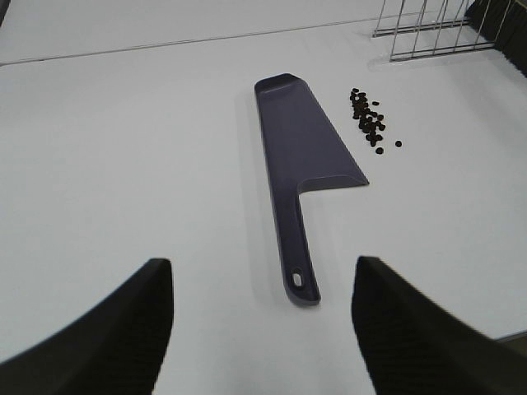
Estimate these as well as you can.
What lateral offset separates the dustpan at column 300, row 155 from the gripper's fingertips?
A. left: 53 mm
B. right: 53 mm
B. right: 53 mm
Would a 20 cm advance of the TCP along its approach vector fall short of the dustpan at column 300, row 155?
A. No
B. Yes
B. Yes
